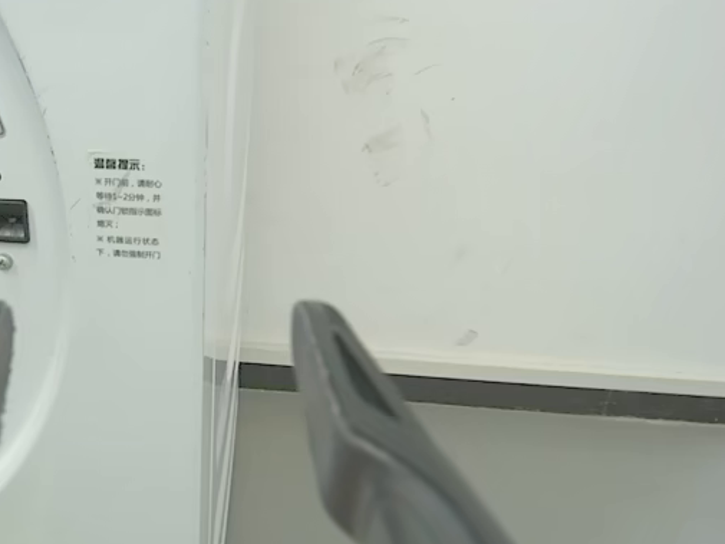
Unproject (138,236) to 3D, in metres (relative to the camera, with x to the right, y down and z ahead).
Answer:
(-0.096, -0.017, 0.302)

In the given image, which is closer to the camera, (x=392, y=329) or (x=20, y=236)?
(x=20, y=236)

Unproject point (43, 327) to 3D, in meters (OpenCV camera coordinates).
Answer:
(-0.158, 0.028, 0.334)

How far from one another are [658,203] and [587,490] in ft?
1.138

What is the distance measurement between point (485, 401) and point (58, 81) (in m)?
0.874

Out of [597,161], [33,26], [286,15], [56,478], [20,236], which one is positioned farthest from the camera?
[597,161]

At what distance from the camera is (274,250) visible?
0.954m

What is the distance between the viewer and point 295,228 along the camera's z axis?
37.14 inches

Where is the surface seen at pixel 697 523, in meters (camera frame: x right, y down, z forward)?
(0.361, 0.281, 0.920)

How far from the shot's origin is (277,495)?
0.849 meters

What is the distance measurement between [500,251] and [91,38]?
761mm

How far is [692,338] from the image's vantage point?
3.412ft

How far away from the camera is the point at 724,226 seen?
978mm

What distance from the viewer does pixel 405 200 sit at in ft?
3.076

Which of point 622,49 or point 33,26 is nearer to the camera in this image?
point 33,26

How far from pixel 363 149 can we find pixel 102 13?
0.654 m

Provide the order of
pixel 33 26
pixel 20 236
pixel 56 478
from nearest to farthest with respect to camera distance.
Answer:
pixel 33 26
pixel 20 236
pixel 56 478

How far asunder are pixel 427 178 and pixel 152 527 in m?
0.636

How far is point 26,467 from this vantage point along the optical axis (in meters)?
0.351

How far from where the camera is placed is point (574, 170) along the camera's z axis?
936 mm

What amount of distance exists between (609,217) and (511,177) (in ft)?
0.411

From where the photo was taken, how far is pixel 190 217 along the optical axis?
30.1 cm

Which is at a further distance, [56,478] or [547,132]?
[547,132]
